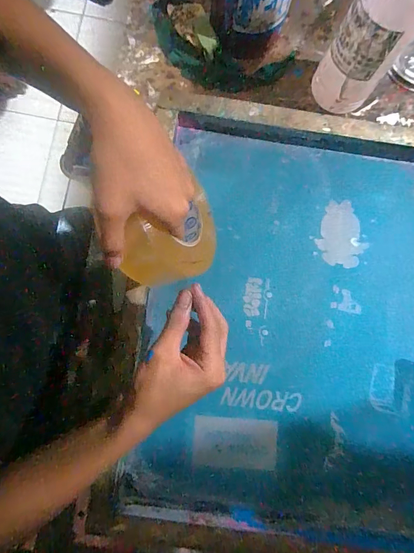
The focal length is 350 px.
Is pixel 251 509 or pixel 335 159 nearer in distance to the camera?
pixel 251 509

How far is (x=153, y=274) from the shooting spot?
1.130 feet

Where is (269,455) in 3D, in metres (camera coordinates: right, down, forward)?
(0.077, 0.226, 0.460)

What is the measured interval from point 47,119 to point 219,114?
0.885 meters

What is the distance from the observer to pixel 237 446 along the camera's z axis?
0.463 metres

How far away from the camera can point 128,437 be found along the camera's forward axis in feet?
1.123

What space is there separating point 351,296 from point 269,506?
0.284 m

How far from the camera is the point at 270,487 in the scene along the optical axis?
0.450 m

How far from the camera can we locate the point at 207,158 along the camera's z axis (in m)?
0.501

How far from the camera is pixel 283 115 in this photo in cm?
47.7

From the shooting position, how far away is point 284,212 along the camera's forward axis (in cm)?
50.1

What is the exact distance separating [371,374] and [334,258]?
16.3cm

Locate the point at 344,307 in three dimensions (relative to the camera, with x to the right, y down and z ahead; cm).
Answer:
(18.6, 4.1, 49.0)

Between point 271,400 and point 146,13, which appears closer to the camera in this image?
point 271,400

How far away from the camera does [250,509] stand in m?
0.436

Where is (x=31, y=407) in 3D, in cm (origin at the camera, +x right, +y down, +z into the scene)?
(-20.1, 14.7, 40.1)

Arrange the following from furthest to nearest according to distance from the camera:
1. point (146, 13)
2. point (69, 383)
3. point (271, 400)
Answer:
point (146, 13), point (271, 400), point (69, 383)

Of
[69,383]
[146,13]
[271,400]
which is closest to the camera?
[69,383]

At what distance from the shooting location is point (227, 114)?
0.471 meters

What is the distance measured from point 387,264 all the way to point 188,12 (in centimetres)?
46.7

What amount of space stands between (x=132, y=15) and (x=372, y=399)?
25.65 inches
